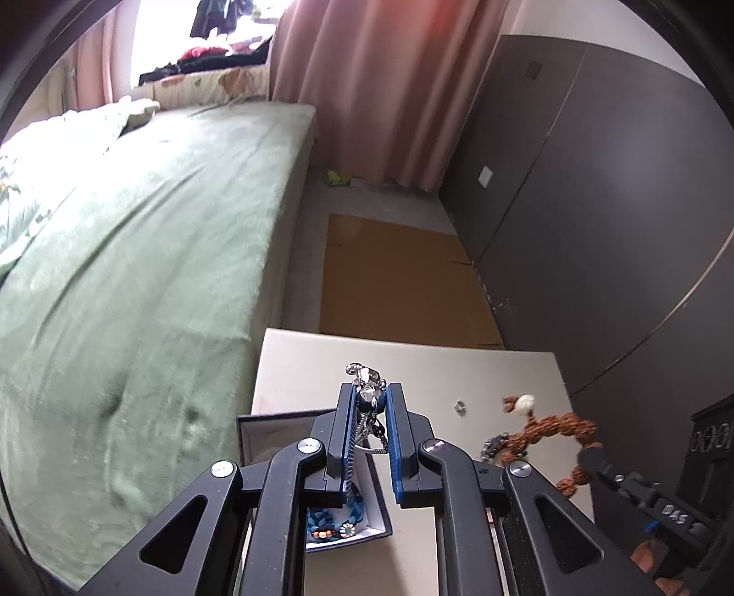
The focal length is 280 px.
**Is the black jewelry box seen at <294, 424> at a shallower depth than the bed seen at <138, 229>? Answer yes or no.**
Yes.

**Report the depth value at point <388, 253>.**
46.3 inches.

**what depth is point <573, 216> at**
26.3 inches.

